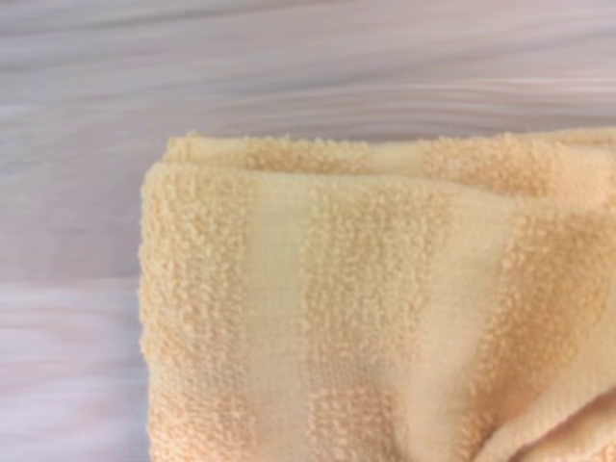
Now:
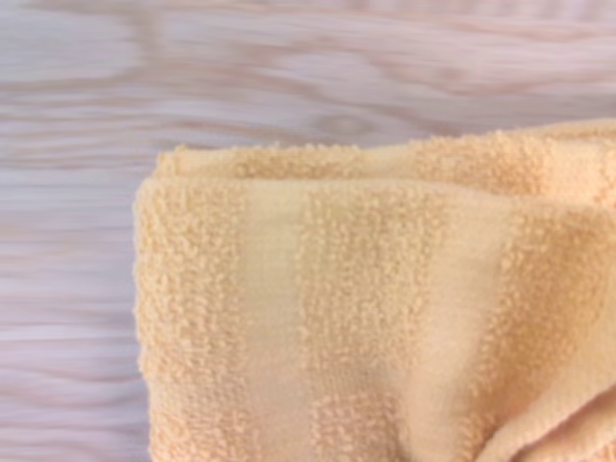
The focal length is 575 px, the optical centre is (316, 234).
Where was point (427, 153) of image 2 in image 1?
moved
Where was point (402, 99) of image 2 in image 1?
out of view
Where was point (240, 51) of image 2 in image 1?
out of view
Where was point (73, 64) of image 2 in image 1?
out of view
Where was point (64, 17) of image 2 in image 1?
out of view
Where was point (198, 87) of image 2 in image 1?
out of view
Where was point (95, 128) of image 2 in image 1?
out of view
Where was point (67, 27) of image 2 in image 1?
out of view
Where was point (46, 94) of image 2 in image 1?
out of view
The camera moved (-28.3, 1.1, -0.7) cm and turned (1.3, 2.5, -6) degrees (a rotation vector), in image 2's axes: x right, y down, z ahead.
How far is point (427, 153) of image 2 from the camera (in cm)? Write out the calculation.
Match in image 1: it moved, so can't triangulate
Depth ≈ 16.6 cm
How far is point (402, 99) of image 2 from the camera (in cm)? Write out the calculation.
Match in image 1: out of view, so can't triangulate
Depth ≈ 17.7 cm
